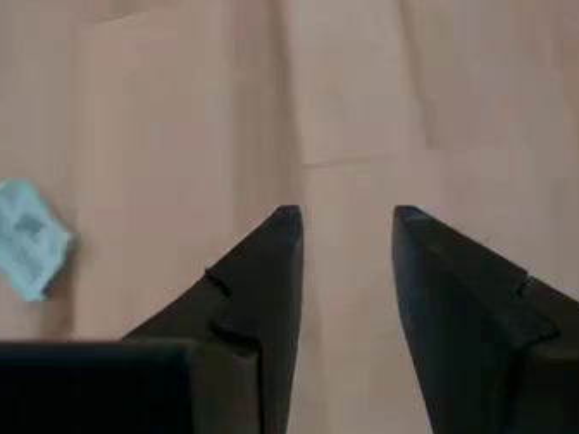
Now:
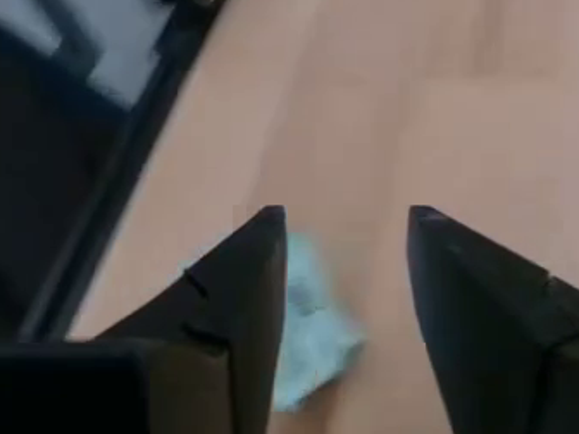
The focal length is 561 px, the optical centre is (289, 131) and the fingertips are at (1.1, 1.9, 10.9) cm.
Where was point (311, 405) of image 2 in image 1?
[53, 295]
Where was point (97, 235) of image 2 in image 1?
out of view
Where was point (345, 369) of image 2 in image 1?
[67, 261]
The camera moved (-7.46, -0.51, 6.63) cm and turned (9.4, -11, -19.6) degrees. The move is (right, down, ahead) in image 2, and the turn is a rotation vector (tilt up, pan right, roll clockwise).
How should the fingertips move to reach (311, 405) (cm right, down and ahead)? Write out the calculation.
In image 1: (53, 295)
Lens distortion: small
With the camera's turn undone = (53, 295) rotated by (-9.4, 11, 19.6) degrees = (107, 312)
Shift in x = 107 - 311 = -204 px
Pixels from centre = 107 - 289 = -182 px
Depth = (focal length × move right - pixels from centre × move ahead) / shift = (561 × (-7.46) - (-182) × 6.63) / (-204) = (-4185.06 - (-1206.66)) / (-204) = -2978.4 / (-204) = 14.6 cm
Right of the camera = (x - centre x) × depth / focal length = (311 - 289) × 14.6 / 561 = 0.6 cm
Down from the camera = (y - centre y) × depth / focal length = (405 - 131) × 14.6 / 561 = 7.1 cm
From the fingertips = (right, down, depth) - fingertips = (0.6, 7.1, 14.6) - (1.1, 1.9, 10.9) = (-0.5, 5.2, 3.7) cm
Between the fingers? no
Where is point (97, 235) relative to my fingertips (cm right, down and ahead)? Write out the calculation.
In image 1: out of view, so can't triangulate
Depth ≈ 19.6 cm
Right of the camera = (x - centre x) × depth / focal length = (97 - 289) × 19.6 / 561 = -6.7 cm
Down from the camera = (y - centre y) × depth / focal length = (235 - 131) × 19.6 / 561 = 3.6 cm
From the fingertips = (right, down, depth) - fingertips = (-6.7, 3.6, 19.6) - (1.1, 1.9, 10.9) = (-7.8, 1.7, 8.7) cm
Between the fingers? no
